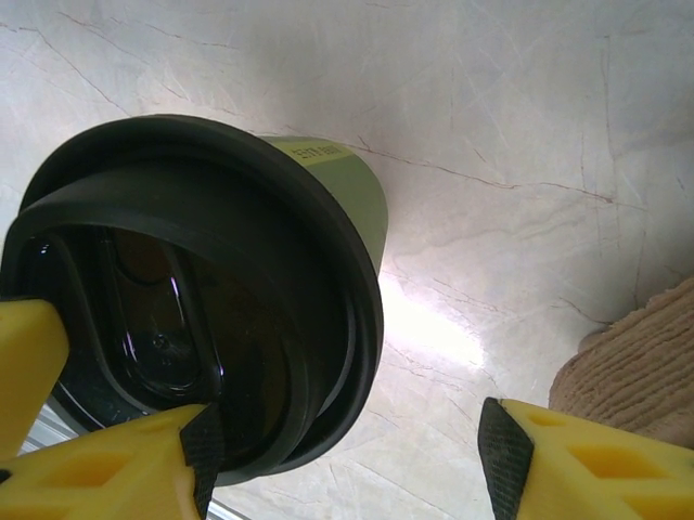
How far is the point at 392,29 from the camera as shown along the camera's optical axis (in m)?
0.161

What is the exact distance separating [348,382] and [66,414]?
0.220ft

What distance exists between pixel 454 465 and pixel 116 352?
7.63 inches

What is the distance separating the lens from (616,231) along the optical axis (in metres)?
0.167

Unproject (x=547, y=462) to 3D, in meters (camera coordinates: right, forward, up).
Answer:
(0.031, 0.064, -0.030)

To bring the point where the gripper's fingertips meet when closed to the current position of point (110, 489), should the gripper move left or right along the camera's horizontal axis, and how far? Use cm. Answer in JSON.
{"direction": "left", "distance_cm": 3.4}

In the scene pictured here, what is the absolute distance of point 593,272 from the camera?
17.5 centimetres

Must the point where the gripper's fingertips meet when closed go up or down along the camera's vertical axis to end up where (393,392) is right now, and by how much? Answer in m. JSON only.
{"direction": "down", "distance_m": 0.033}

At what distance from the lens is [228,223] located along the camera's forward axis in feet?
0.234

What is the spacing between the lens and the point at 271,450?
0.091 m

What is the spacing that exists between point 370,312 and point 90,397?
68 mm

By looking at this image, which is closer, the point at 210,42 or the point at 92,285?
the point at 92,285

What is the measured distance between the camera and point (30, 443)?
31.3 cm

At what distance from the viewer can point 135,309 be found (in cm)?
9.4

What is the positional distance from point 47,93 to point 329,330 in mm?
213

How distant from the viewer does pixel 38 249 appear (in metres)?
0.082

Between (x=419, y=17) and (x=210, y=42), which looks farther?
(x=210, y=42)

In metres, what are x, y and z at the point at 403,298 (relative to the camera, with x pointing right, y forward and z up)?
(0.029, 0.200, -0.017)

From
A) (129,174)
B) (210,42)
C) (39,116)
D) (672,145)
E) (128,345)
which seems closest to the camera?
(129,174)

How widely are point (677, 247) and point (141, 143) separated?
0.189 m

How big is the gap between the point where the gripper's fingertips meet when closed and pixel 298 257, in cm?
4.0

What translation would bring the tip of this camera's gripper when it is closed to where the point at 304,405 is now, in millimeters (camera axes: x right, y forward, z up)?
(-9, -12, 8)

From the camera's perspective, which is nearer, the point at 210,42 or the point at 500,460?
the point at 500,460

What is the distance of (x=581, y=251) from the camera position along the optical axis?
0.173 metres

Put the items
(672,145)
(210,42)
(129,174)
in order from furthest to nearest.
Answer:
1. (210,42)
2. (672,145)
3. (129,174)

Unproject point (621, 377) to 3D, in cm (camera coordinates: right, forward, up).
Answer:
(8.1, 12.2, -3.4)
